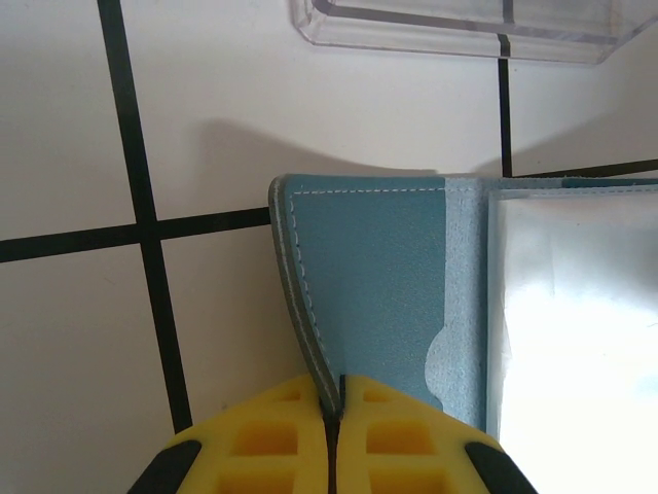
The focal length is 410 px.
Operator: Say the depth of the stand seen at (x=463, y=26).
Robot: The stand seen at (x=463, y=26) sits about 4.2 inches away.
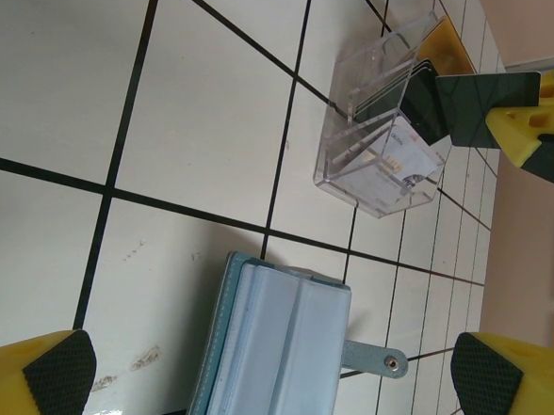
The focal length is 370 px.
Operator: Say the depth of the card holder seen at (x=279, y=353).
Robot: The card holder seen at (x=279, y=353) sits about 8.4 inches away.
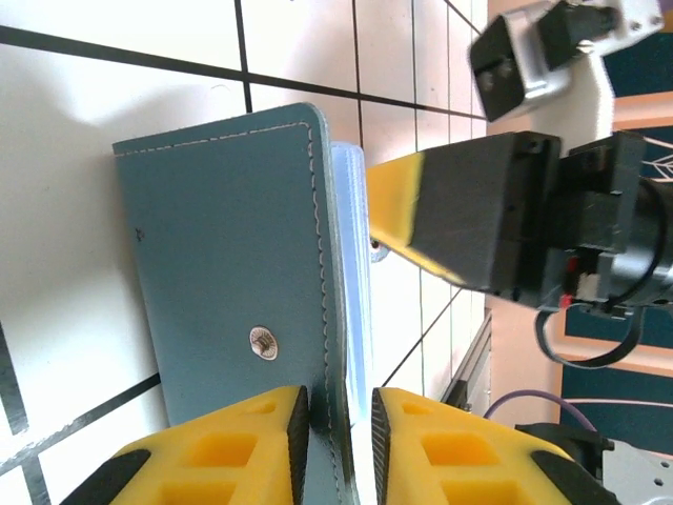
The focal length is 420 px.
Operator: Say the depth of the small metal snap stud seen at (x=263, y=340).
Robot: The small metal snap stud seen at (x=263, y=340) sits about 4.0 inches away.
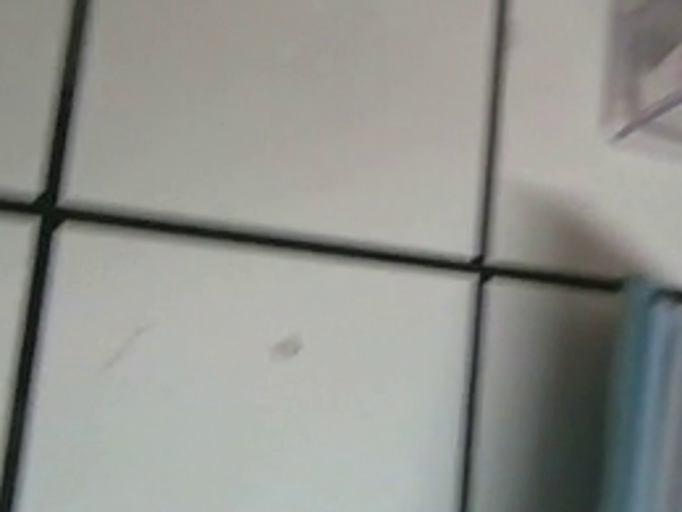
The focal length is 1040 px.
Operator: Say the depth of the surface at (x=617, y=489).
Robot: The surface at (x=617, y=489) sits about 8.5 inches away.
